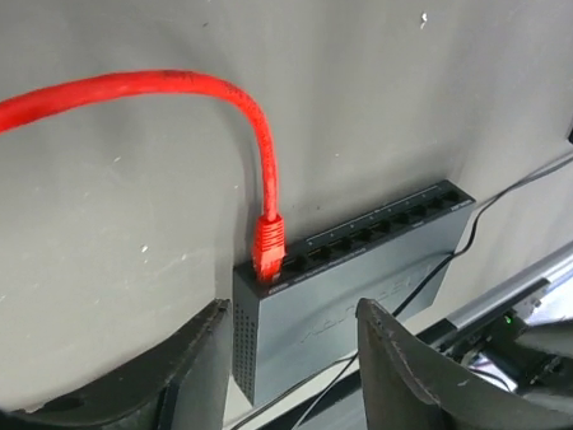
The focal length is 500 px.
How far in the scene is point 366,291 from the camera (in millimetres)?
293

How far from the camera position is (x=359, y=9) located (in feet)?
0.657

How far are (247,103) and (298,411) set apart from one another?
327 millimetres

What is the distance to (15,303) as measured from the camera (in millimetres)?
183

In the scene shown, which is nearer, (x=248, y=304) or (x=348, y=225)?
(x=248, y=304)

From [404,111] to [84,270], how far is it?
6.64 inches

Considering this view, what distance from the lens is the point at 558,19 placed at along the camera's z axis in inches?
11.41

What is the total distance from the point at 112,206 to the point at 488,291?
443 mm

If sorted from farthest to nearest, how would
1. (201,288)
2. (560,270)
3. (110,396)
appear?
(560,270)
(201,288)
(110,396)

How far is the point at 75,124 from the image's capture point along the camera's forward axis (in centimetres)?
15.9

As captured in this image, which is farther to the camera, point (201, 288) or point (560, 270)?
point (560, 270)

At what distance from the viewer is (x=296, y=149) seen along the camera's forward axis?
0.225 meters

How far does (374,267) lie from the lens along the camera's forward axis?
28.2cm

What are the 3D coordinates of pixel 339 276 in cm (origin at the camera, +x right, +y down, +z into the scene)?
(2.8, 3.3, 26.3)

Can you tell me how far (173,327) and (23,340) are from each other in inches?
2.78

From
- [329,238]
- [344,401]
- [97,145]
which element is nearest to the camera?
[97,145]

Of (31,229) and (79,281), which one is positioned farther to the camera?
(79,281)

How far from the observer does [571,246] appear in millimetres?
609

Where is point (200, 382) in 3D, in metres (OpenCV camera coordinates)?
(-0.017, 0.034, 0.098)

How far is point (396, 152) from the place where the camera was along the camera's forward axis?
0.891 ft

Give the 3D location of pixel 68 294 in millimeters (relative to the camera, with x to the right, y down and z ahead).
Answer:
(-87, 32, 196)

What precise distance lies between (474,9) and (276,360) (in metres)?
0.206

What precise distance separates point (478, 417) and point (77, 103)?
3.94 inches
